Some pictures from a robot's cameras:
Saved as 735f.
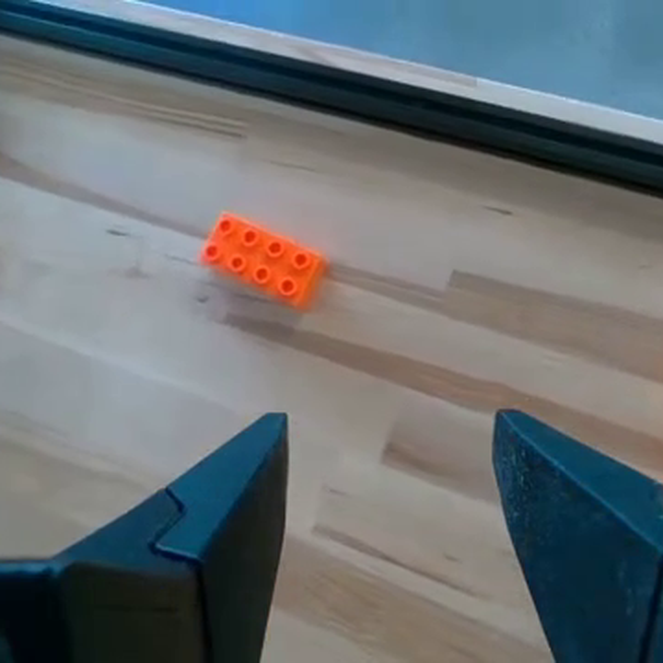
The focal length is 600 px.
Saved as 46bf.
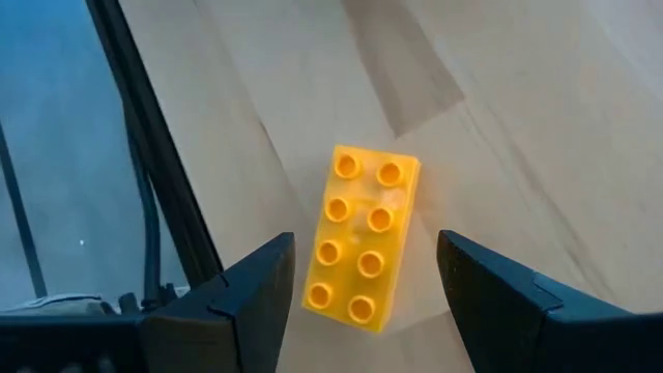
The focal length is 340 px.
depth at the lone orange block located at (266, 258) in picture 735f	331 mm
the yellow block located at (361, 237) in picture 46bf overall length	62 mm
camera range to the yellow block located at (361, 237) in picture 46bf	118 mm
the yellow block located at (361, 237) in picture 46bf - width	31 mm
